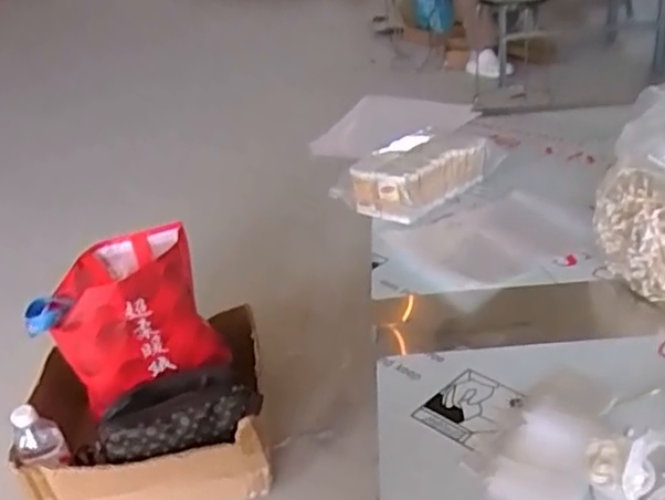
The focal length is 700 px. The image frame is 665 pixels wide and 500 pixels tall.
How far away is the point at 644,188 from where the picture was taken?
0.762 m

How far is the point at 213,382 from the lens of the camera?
46.57 inches

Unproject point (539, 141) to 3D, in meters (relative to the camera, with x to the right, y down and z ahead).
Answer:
(0.384, -0.202, 1.273)

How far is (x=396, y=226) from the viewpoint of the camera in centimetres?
101.3

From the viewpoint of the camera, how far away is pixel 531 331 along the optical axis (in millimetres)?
738

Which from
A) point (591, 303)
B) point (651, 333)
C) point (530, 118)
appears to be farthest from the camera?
point (530, 118)

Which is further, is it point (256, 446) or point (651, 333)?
point (256, 446)

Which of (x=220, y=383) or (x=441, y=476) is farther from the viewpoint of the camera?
(x=220, y=383)

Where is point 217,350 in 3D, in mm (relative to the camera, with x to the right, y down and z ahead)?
(-209, 184, 1304)

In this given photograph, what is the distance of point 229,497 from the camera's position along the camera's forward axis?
114.8 cm

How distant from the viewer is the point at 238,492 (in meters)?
1.147

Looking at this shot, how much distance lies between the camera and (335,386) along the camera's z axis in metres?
1.411

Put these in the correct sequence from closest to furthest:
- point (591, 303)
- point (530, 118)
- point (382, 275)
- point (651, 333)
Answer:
1. point (651, 333)
2. point (591, 303)
3. point (382, 275)
4. point (530, 118)

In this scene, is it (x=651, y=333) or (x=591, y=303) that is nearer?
(x=651, y=333)

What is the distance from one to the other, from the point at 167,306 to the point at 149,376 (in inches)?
4.73

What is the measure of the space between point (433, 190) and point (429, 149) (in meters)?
0.068

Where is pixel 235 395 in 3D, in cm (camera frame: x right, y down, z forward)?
(-15.7, 23.8, 116.1)

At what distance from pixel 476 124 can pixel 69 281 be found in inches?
31.72

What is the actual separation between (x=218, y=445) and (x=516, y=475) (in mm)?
648

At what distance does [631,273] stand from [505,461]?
32.4 cm

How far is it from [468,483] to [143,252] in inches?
34.79

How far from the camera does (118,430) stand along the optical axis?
1125 mm

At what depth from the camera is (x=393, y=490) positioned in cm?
57.3
